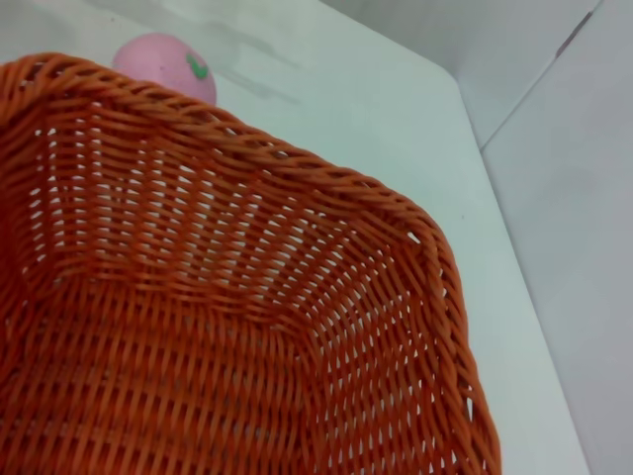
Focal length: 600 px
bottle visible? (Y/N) N
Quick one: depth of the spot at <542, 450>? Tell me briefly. The spot at <542, 450> sits about 0.333 meters away.
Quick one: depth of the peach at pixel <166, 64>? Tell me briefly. That's 0.316 meters.
